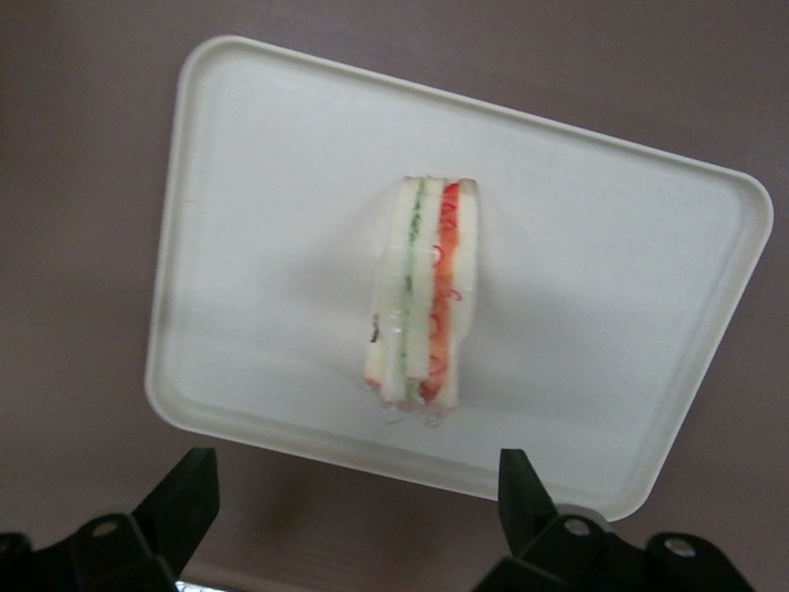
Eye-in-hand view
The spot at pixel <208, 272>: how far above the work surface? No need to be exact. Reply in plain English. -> Relative to the work surface, the height of the spot at pixel <208, 272> is 0 centimetres.
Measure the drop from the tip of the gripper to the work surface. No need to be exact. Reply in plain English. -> The fingertips are 17 centimetres off the work surface.
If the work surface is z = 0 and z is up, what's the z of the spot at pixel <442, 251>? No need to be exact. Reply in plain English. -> The spot at pixel <442, 251> is 6 centimetres above the work surface.
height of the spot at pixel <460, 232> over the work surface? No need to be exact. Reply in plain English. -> The spot at pixel <460, 232> is 5 centimetres above the work surface.
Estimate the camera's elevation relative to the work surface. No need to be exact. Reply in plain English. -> The camera is 32 centimetres above the work surface.
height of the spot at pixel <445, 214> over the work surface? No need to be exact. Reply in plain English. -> Measured up from the work surface, the spot at pixel <445, 214> is at 4 centimetres.
